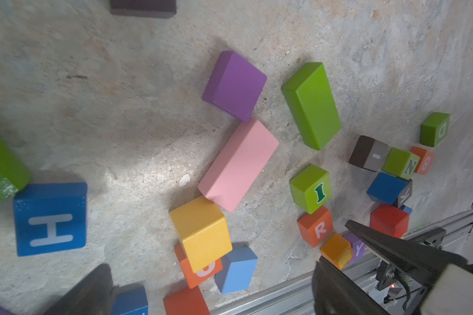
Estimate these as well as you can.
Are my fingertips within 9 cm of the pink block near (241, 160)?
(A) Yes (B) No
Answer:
A
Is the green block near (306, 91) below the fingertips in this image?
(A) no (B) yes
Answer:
A
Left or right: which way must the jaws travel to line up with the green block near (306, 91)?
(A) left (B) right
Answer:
B
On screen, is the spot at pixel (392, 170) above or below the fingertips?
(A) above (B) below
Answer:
A
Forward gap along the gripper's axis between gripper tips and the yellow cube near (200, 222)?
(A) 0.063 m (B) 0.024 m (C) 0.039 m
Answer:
C
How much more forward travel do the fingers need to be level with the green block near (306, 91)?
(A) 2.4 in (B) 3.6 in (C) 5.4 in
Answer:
B
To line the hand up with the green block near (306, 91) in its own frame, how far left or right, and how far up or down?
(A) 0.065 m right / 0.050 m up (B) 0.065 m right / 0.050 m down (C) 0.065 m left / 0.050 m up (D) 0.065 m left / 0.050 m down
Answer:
A
